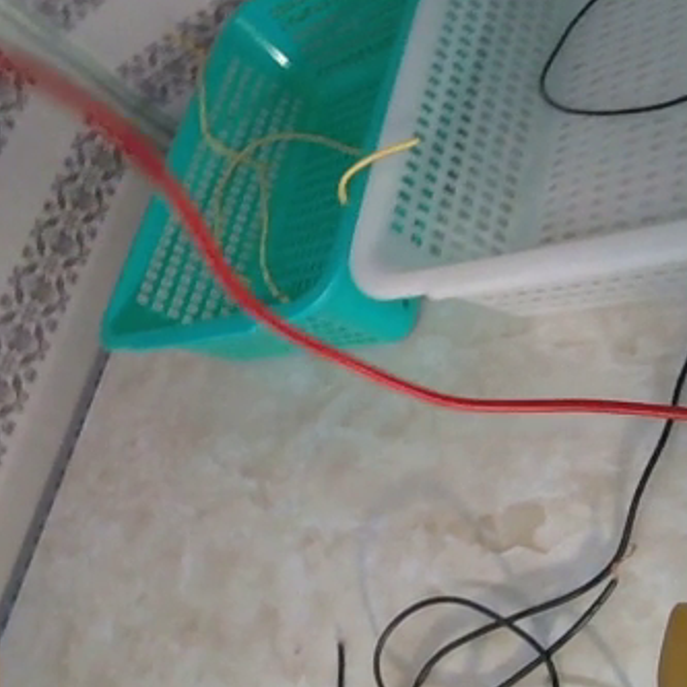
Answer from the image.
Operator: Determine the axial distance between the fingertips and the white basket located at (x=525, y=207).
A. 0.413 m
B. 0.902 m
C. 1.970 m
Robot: A
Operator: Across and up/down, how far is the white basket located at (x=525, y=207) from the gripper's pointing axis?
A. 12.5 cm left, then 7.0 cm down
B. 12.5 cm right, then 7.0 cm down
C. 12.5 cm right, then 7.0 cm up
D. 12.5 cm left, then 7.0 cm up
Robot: B
